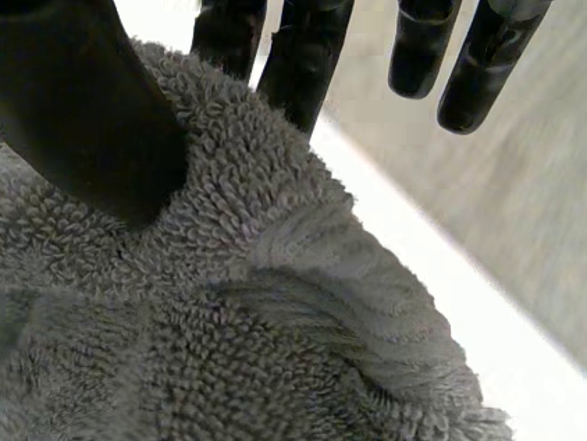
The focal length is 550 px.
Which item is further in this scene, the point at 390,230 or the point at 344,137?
the point at 344,137

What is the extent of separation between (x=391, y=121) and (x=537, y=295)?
0.269 m

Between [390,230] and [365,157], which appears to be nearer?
[390,230]

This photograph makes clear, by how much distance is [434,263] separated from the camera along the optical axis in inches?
21.74

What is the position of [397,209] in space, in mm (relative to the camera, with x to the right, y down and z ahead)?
(114, -12, 626)

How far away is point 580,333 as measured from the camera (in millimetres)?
549

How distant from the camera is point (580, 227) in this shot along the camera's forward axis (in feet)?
1.831

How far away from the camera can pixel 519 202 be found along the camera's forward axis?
59.8 centimetres

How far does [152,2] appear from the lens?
805mm

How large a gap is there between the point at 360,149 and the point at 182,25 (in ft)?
1.001

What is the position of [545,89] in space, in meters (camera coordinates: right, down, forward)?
(0.257, -0.133, 0.590)

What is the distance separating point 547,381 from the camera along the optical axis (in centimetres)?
48.1

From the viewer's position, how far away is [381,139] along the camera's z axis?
2.333ft

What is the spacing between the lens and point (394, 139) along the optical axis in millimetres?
700

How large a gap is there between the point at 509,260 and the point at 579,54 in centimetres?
21.4

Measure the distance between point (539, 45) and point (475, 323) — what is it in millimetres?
307
